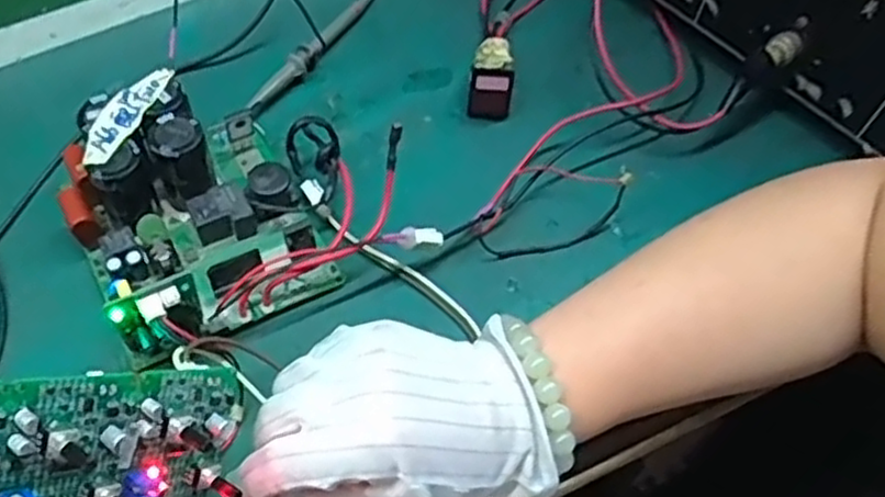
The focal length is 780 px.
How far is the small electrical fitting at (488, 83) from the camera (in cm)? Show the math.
Opposite edges: (497, 35), (487, 120)
Physical size ≈ 5.3 cm
Apparent size = √((497 - 487)² + (120 - 35)²) = 86 px
Depth = focal length · physical size / apparent size = 780 · 5.3 / 86 = 48.1 cm
